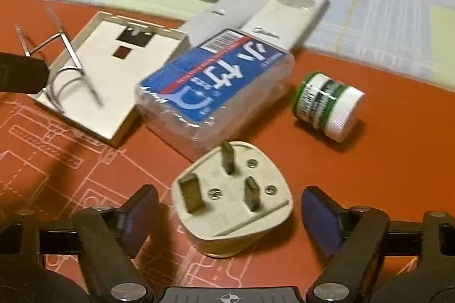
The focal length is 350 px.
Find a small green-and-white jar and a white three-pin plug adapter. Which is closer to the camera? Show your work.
Small green-and-white jar: pixel (328, 104), depth ~ 17.8 cm
White three-pin plug adapter: pixel (232, 198), depth ~ 14.8 cm
Compare the depths: 14.8 < 17.8
Answer: white three-pin plug adapter
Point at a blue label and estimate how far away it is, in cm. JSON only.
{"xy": [216, 87], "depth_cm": 18.2}
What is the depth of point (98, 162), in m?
0.19
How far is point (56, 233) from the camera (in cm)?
8.1
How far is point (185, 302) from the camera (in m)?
0.06
